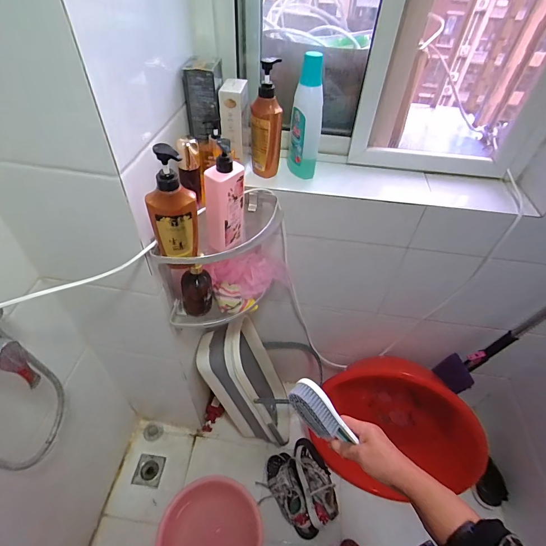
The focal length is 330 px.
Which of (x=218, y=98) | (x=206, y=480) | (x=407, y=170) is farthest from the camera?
(x=206, y=480)

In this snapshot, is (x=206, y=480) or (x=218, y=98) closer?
(x=218, y=98)

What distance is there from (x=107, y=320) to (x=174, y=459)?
0.698 meters

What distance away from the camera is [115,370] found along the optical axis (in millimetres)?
1185

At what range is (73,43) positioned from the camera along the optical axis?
0.400 m

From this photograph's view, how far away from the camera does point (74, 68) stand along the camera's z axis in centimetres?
42.2

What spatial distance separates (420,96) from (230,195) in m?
1.043

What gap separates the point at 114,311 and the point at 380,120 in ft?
3.051

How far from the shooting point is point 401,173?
0.890 m

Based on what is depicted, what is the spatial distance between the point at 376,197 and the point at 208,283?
52.2 centimetres

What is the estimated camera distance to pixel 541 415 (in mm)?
1269

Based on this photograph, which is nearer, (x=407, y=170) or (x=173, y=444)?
(x=407, y=170)

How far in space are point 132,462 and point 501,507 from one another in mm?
1410

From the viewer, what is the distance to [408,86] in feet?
2.687

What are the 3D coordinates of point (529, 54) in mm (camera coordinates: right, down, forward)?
(694, -591, 899)

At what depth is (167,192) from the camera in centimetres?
56.0

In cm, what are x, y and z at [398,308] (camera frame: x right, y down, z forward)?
(41.9, 11.7, 110.6)

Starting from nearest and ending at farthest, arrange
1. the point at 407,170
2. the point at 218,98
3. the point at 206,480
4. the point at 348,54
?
the point at 218,98
the point at 348,54
the point at 407,170
the point at 206,480

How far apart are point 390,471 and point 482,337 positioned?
0.843 metres

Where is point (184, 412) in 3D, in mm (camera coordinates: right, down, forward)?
(-386, 608, 1444)

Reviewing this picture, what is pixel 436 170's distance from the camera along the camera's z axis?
0.915 m

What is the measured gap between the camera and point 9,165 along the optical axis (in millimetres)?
566

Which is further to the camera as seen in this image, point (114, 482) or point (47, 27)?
point (114, 482)
